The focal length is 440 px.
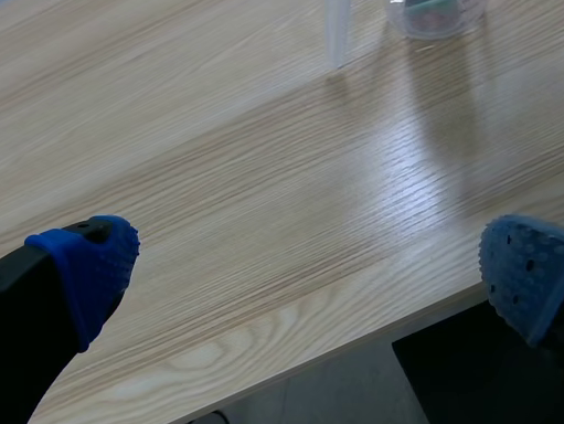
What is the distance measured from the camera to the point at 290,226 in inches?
11.48

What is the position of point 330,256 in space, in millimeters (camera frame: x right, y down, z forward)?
(30, 28, 274)

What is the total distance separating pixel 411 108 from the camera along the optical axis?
0.31 metres

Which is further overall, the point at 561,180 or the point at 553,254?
the point at 561,180

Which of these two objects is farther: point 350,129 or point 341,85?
point 341,85

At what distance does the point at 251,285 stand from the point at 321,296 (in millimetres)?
47

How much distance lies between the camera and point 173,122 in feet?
1.22

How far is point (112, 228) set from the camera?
0.10 metres

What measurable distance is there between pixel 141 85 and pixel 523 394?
461mm

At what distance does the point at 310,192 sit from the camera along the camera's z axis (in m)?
0.30

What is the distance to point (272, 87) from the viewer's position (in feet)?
1.18

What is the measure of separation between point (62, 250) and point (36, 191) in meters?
0.34

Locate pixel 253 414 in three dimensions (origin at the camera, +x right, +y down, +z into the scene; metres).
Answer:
(-0.063, 0.448, 0.949)

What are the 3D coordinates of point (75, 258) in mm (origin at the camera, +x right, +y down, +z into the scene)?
(-42, 10, 87)

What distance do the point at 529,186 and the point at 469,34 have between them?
13.8cm

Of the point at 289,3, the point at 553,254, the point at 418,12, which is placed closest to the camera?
the point at 553,254

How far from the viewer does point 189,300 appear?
28.5cm

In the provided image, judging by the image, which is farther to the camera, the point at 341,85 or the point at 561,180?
the point at 341,85

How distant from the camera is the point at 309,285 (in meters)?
0.27

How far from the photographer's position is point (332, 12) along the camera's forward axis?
0.30m

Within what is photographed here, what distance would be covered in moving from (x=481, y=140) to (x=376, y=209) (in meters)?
0.08

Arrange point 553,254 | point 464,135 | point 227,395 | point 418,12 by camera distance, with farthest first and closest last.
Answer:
1. point 418,12
2. point 464,135
3. point 227,395
4. point 553,254

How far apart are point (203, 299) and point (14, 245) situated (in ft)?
0.61
